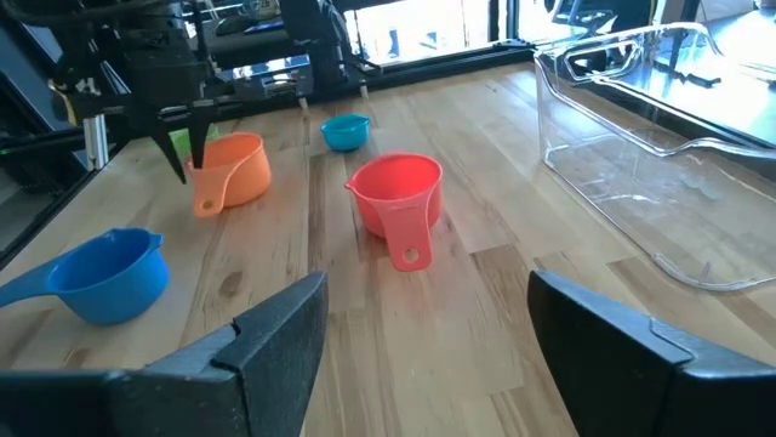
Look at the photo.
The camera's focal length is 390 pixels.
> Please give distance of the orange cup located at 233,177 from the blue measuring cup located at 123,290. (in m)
0.153
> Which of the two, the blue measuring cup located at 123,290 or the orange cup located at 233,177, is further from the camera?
orange cup
